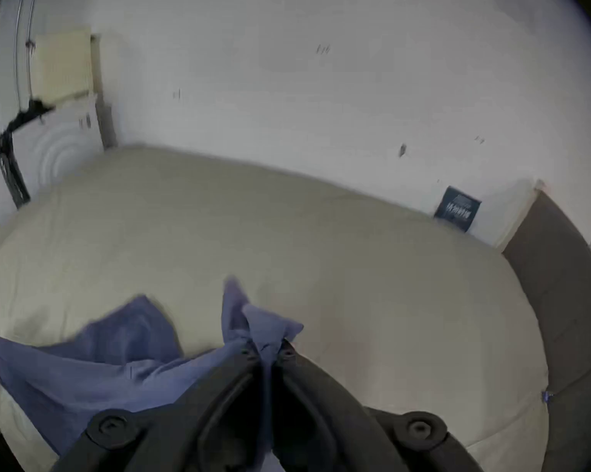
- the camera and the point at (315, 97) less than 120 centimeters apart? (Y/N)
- Y.
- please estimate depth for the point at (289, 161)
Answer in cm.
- It's roughly 85.9 centimeters from the lens.
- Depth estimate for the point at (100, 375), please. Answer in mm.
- About 187 millimeters.
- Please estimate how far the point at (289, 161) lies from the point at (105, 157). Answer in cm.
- I'd say 97.6 centimeters.
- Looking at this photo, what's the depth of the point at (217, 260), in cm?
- Depth: 42.8 centimeters.
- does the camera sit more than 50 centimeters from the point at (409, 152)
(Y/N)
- Y.
